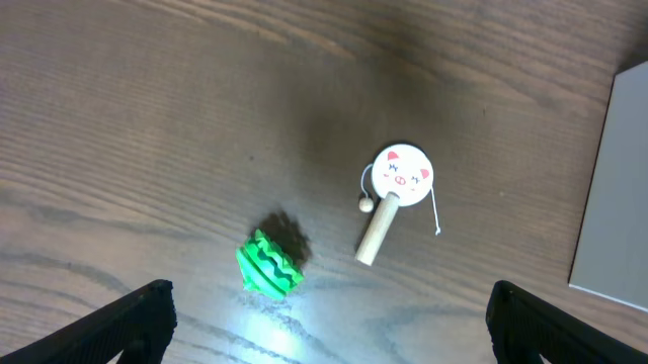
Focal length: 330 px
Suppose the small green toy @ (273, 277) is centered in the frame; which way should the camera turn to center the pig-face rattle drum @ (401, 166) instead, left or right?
Right
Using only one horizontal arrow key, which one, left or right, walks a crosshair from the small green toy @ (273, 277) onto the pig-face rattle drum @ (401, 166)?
Right
